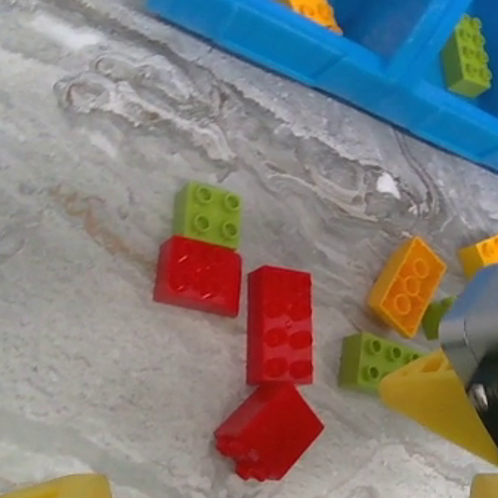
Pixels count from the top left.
the lime green lego seen at (207, 213) measured width	1.4 in.
depth to the lime green lego seen at (207, 213)	12.1 in.
